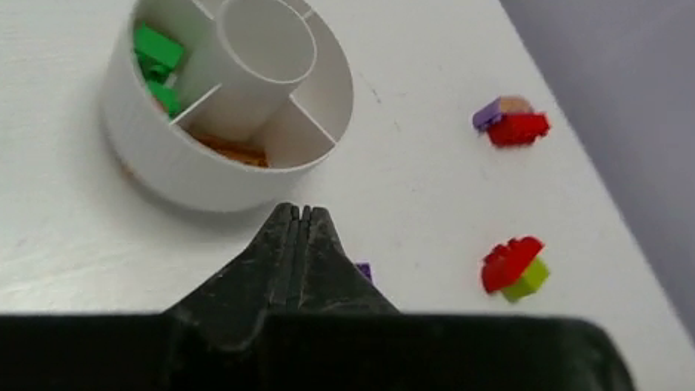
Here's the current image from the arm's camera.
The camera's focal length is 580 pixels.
the green brick near (534, 277) left/right from fingers ... Right 18.3 centimeters
forward gap from the gripper tips along the gripper's axis to the green brick near (534, 277) ... 15.0 centimeters
